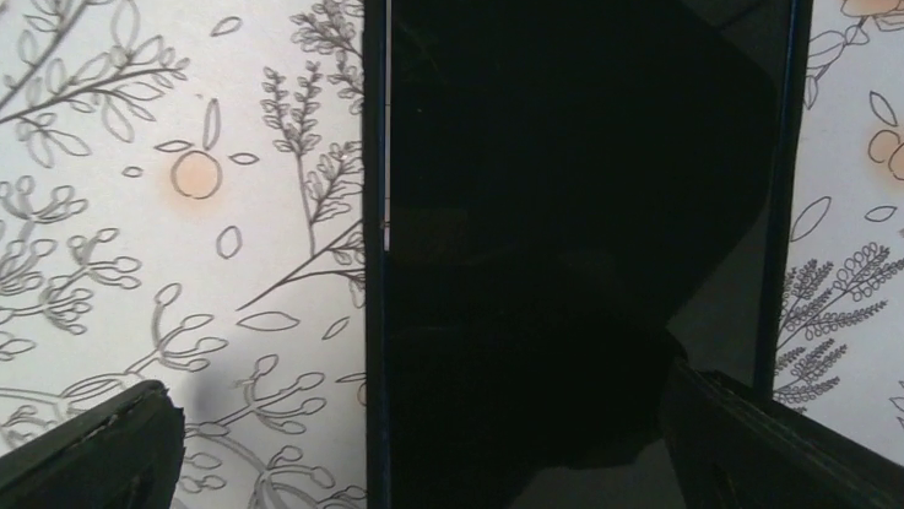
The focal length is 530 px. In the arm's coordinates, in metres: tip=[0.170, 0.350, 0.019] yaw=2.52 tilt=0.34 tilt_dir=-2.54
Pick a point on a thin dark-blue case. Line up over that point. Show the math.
Thin dark-blue case: pixel (586, 166)
Where the gripper would land: (427, 383)
Error right in the image ≈ 0.030 m
Error up in the image ≈ 0.042 m
Image right, in the arm's axes = (cos(yaw), sin(yaw)) = (cos(2.52), sin(2.52)) = (-0.813, 0.582)
Image up, in the arm's axes = (-sin(yaw), cos(yaw)) = (-0.582, -0.813)
Move = error right * image right + error up * image up = 0.030 * (-0.813, 0.582) + 0.042 * (-0.582, -0.813) = (-0.049, -0.017) m
New position = tip + move = (0.170, 0.350) + (-0.049, -0.017) = (0.121, 0.333) m
Distance to move = sqrt((-0.049)^2 + (-0.017)^2) = 0.052 m
Lined up before moving (within 0.02 m)? 0.052 >= 0.02, so no
